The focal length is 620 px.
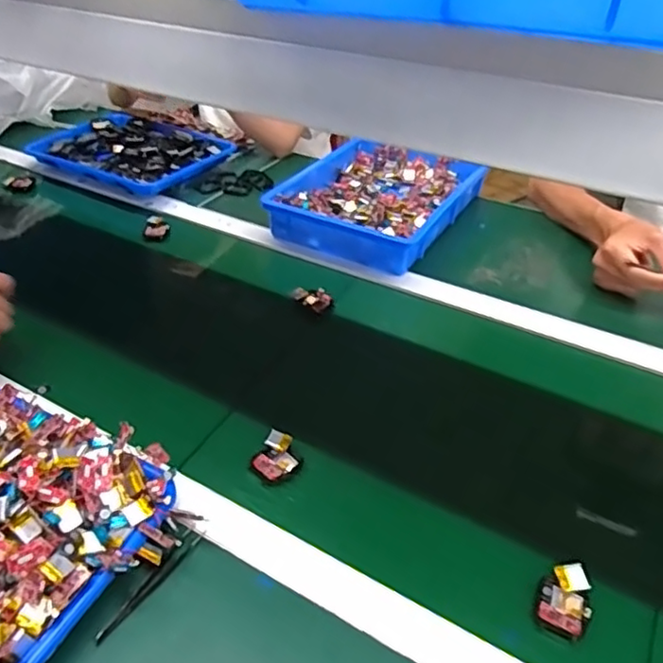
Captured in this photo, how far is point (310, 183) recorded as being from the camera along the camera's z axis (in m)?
0.979

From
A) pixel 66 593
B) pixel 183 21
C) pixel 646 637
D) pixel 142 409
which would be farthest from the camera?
pixel 142 409

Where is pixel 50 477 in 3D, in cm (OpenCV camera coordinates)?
(-22.5, 11.6, 48.2)

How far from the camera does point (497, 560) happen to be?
528 mm

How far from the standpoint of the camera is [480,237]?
92.3 centimetres

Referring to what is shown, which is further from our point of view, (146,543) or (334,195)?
(334,195)

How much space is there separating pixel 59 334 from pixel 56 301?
0.049m

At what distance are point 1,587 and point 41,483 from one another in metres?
0.077

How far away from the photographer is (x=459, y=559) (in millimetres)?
538

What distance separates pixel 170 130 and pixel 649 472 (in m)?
1.052

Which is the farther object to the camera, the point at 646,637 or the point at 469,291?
the point at 469,291

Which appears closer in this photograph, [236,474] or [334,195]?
[236,474]

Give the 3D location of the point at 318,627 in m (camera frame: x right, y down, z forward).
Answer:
(-0.012, 0.227, 0.480)

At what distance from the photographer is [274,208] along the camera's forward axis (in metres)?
0.877

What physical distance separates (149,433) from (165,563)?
0.547 meters

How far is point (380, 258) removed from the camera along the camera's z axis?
84.0cm

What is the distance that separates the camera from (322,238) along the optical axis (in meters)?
0.880

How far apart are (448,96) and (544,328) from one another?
22.42 inches

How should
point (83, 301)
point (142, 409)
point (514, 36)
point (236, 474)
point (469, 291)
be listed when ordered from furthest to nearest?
point (142, 409) → point (83, 301) → point (469, 291) → point (236, 474) → point (514, 36)

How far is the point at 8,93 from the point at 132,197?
1.301 feet

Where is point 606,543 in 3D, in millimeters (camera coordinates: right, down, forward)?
(482, 374, 1142)

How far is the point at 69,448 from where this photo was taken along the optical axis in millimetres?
525

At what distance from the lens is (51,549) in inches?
17.72
